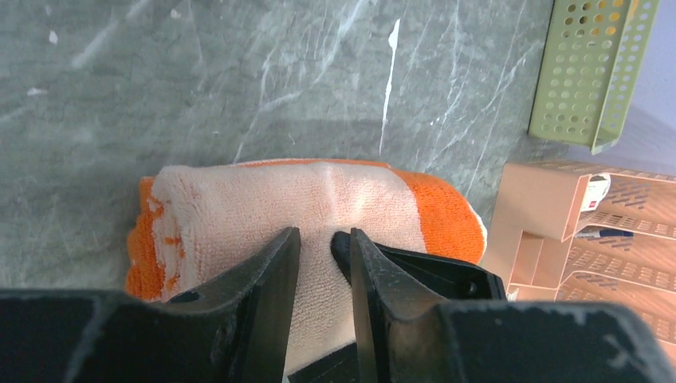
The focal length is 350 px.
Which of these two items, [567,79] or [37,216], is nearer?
[37,216]

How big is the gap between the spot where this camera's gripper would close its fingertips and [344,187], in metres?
0.029

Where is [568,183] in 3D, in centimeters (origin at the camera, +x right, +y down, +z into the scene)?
(27.8, -1.2, 40.9)

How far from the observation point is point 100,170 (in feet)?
0.475

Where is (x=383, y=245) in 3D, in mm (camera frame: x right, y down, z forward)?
(23, 26, 171)

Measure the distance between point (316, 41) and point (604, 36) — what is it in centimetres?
40.4

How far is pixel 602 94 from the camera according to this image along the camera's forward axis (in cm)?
42.1

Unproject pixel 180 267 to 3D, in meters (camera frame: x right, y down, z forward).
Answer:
(-0.059, 0.028, 0.129)

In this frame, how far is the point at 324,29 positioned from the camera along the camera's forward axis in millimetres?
207

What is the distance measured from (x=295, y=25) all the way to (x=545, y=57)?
41.7cm

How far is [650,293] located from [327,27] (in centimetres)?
73.3

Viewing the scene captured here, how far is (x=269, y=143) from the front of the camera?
20.0 centimetres

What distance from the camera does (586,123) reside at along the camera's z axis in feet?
1.435

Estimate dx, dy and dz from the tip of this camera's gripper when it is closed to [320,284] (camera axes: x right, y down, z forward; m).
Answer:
(-0.001, 0.023, 0.003)

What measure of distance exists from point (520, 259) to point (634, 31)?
409 mm

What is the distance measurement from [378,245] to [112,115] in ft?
0.431

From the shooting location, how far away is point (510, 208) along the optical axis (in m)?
0.461

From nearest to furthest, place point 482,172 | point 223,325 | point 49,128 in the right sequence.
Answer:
point 223,325 < point 49,128 < point 482,172

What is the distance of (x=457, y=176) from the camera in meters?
0.375

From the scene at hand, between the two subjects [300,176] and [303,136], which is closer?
[300,176]

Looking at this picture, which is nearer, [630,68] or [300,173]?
[300,173]

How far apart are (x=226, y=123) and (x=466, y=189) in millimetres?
305

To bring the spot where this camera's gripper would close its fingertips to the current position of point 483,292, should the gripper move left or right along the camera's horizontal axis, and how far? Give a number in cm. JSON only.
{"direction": "right", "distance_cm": 7.8}

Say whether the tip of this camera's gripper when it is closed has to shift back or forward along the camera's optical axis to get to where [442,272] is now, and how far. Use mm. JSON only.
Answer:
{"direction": "forward", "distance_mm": 22}

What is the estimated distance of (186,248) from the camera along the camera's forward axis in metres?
0.125

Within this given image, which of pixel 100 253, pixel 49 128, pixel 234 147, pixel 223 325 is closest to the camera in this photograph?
pixel 223 325

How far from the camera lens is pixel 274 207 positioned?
14.6 cm
